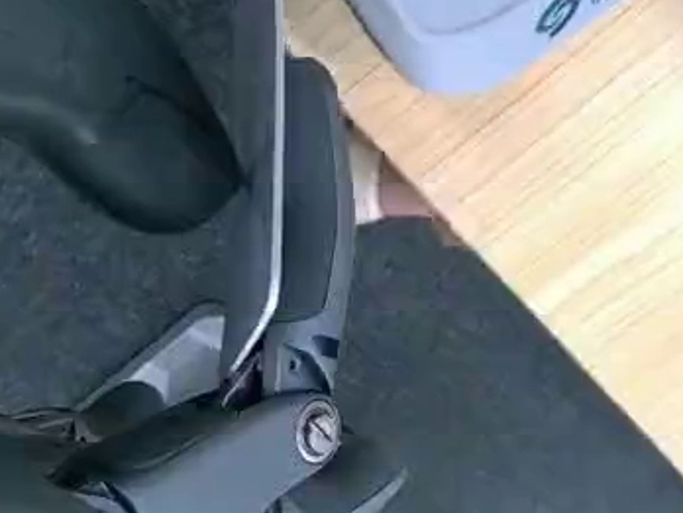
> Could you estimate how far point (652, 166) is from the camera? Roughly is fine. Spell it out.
two hundred forty-nine millimetres
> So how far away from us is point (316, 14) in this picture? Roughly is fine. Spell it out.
one hundred eighty-four millimetres
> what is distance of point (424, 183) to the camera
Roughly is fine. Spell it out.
two hundred twenty-five millimetres
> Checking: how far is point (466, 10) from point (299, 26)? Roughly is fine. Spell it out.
forty-one millimetres
